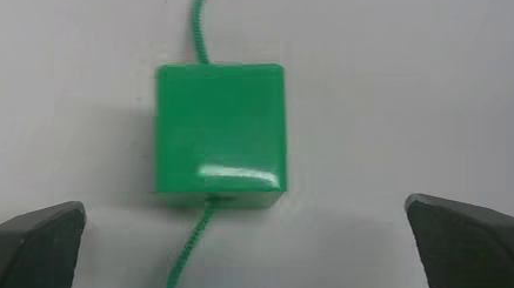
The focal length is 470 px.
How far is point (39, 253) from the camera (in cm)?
7.7
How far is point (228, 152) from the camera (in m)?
0.098
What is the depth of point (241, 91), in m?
0.100
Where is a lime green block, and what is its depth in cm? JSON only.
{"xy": [221, 113], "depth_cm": 9.9}
